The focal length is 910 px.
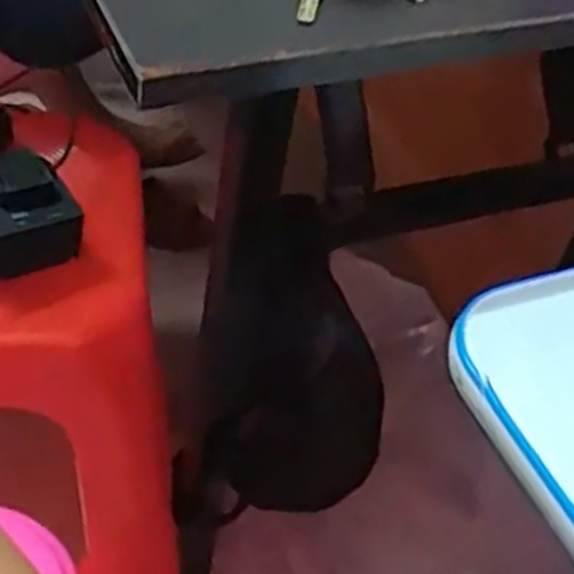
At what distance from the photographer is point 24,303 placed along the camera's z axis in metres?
0.627

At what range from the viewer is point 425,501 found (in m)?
0.813

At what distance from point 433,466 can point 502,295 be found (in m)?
0.408

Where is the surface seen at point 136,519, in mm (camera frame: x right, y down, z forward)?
(-142, 215, 864)

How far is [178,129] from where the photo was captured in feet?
4.807

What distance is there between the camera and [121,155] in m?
0.725

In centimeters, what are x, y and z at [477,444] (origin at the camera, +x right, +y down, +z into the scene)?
(15.7, 13.0, 78.9)

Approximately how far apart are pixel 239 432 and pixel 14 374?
262 mm

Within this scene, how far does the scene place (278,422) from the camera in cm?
80.1

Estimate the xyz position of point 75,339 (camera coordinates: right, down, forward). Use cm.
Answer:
(-14.5, 3.5, 61.9)

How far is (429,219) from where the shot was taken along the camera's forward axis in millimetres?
679

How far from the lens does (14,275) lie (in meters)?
0.631

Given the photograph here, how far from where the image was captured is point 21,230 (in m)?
0.607

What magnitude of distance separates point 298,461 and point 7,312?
305 millimetres

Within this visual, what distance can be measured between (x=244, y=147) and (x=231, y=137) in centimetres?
1.1

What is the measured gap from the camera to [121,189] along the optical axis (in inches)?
27.44
